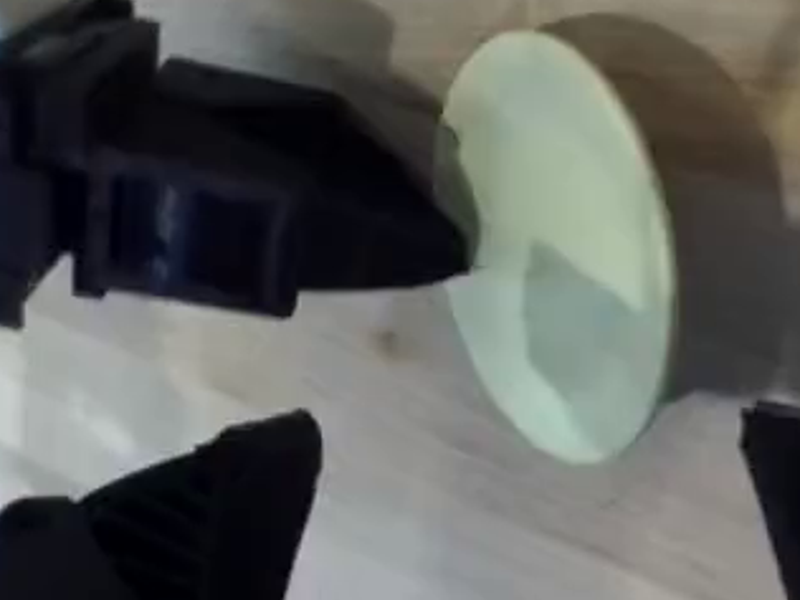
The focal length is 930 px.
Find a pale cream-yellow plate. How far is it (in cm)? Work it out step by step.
Location: (545, 170)
Opposite edges: (536, 33), (579, 461)
Apparent span = sqrt((579 - 536)^2 + (461 - 33)^2) = 430 px
Real span ≈ 11.2 cm
Depth = focal length * real span / apparent span = 930 * 11.2 / 430 = 24.2 cm
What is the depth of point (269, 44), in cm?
30.5
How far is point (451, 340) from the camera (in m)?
0.311
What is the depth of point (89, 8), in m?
0.259
